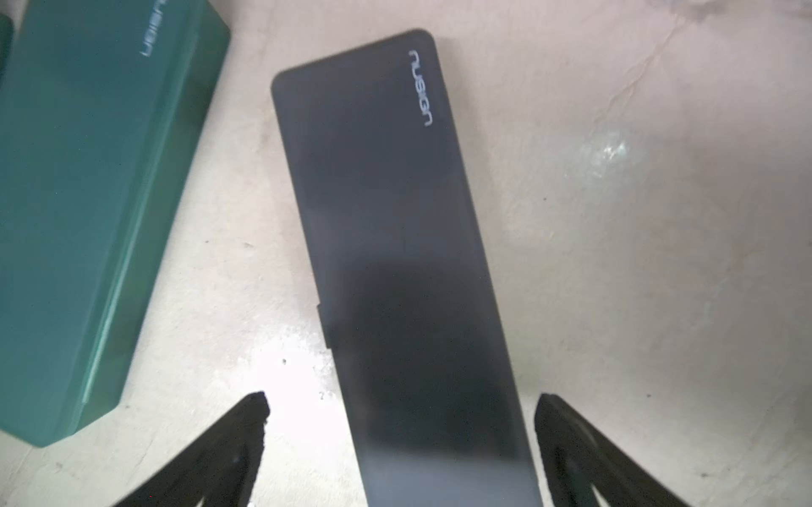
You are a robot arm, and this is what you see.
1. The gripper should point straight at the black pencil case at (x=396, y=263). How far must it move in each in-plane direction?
Correction is 0.3 cm left and 3.2 cm up.
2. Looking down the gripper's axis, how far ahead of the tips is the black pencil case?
Around 4.0 cm forward.
